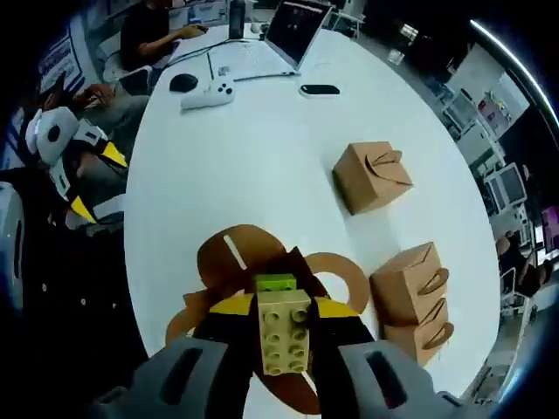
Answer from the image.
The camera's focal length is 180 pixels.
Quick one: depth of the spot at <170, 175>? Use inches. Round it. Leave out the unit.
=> 11
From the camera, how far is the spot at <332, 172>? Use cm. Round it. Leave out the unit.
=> 34
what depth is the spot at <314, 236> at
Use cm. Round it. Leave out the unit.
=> 29
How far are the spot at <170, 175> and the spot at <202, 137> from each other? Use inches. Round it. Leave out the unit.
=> 4
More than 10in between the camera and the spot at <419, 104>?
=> yes
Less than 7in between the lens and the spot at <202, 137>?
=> no
